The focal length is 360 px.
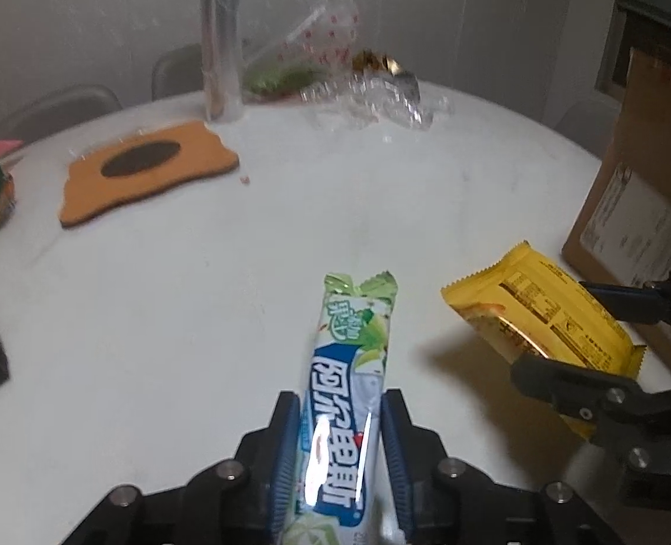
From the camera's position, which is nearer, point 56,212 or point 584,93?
point 56,212

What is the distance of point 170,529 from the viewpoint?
5.8 centimetres

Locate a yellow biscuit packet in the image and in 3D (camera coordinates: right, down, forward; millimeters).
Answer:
(506, 297), at (78, 10, 151)

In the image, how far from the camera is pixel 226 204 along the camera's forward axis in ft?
0.94

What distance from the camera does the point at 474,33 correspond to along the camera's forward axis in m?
1.20

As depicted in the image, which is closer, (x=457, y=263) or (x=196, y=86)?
(x=457, y=263)

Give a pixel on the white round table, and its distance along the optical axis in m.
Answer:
(200, 274), 0.222 m

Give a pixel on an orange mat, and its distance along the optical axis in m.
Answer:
(147, 173), 0.314 m

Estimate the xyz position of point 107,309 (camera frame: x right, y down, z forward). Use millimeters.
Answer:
(-145, 20, 195)

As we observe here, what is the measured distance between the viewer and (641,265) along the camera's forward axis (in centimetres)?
19.0

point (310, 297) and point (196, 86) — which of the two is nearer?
point (310, 297)

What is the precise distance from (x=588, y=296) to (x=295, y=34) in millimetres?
468

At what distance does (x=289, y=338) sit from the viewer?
189 mm

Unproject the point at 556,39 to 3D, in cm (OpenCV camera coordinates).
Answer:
(116.7, -129.9, 137.1)

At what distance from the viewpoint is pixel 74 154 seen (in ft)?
1.29

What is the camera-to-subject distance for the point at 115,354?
17.2cm

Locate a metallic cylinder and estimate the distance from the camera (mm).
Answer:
(222, 22), 355 mm

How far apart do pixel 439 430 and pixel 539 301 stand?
0.08 metres

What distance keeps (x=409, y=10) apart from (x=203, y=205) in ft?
4.05

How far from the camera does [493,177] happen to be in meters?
0.37

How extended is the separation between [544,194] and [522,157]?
0.352 feet
